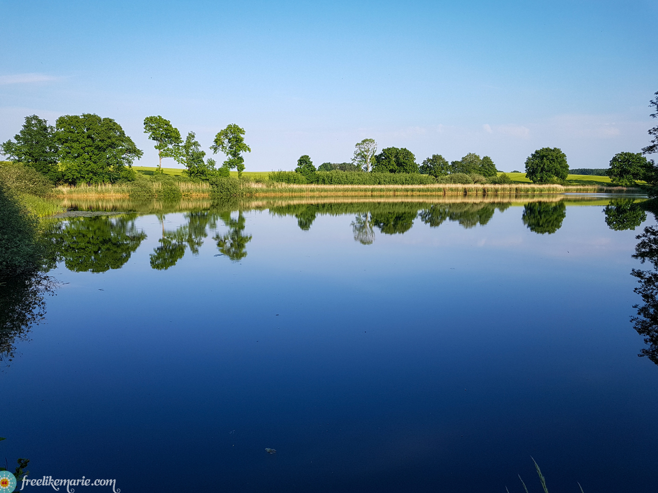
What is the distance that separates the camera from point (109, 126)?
43202mm

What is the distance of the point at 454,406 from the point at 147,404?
310 centimetres

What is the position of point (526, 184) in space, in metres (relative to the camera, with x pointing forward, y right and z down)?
(60.31, 29.24, -9.11)

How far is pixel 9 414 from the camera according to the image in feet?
12.8

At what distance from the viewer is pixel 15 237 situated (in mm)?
9429

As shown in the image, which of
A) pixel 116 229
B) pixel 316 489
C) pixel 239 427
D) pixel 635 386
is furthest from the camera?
pixel 116 229

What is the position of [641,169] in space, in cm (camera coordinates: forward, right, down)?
(6649, 5076, -1248)

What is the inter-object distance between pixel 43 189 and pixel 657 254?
115 feet

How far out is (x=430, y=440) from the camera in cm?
356

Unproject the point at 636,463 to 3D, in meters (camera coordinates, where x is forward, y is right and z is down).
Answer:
(3.31, 2.49, 1.76)

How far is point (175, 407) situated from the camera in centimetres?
403

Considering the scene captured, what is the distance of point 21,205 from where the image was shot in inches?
430

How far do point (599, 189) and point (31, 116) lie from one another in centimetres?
8179

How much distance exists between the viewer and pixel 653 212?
27.8 metres

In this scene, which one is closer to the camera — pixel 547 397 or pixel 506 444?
pixel 506 444

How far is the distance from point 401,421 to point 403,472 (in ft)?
2.06

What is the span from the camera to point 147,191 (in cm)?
4001

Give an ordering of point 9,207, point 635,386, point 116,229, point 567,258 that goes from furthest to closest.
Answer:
point 116,229 → point 567,258 → point 9,207 → point 635,386

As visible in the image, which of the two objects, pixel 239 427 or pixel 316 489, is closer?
pixel 316 489

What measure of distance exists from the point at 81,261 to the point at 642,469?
1216cm

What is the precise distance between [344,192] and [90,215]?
3108 centimetres

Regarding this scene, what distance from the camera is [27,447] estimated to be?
3414 millimetres
